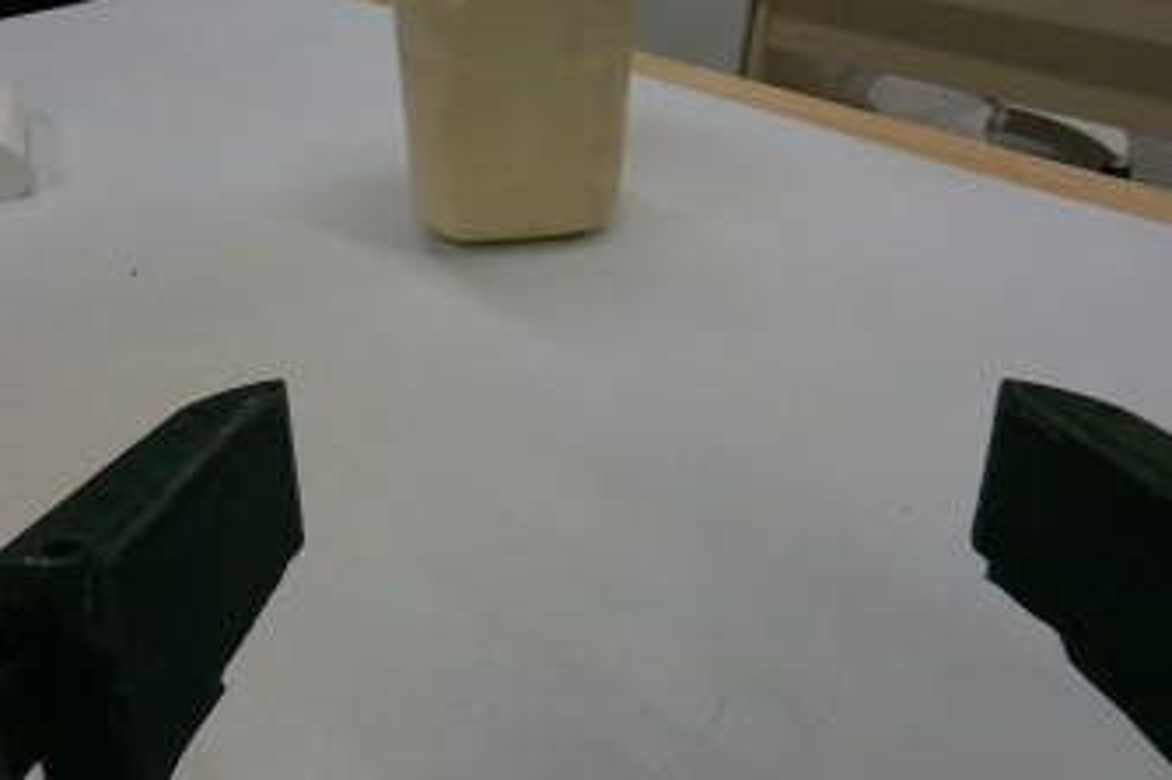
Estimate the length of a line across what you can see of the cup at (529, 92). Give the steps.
True size ≈ 7.8 cm
Opposite edges: (404, 92), (627, 92)
Size in the image = 627 − 404 = 223 px
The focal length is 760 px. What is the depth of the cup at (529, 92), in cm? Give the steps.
Depth = focal length × true size ÷ size in the image = 760 × 7.8 ÷ 223 = 26.6 cm
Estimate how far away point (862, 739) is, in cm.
15.8
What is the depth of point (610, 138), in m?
0.280
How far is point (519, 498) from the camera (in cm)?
20.6
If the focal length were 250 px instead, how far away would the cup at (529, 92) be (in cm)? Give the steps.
Depth = focal length × true size ÷ size in the image = 250 × 7.8 ÷ 223 = 8.7 cm
